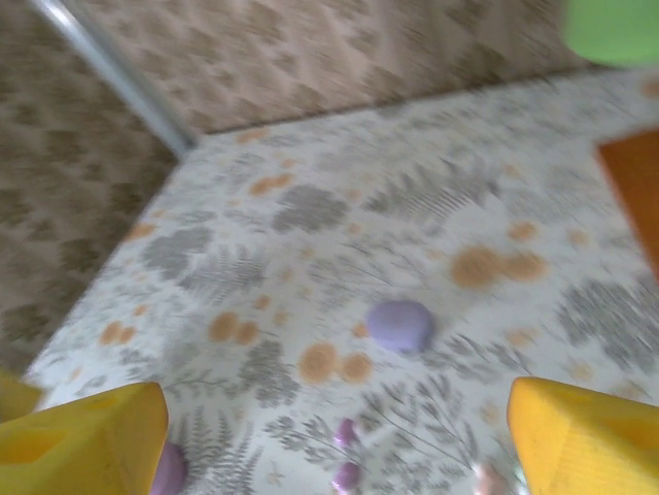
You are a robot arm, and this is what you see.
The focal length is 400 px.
Depth order question: does the surface at (323,306) come after the surface at (432,306) going away from the camera? Answer yes or no. yes
Depth to the surface at (631,106), please. Answer in m. 0.398 m
At what distance from the camera does the surface at (130,155) appear (m)? 0.816 m
depth from camera for the surface at (450,257)
Answer in m. 0.391 m
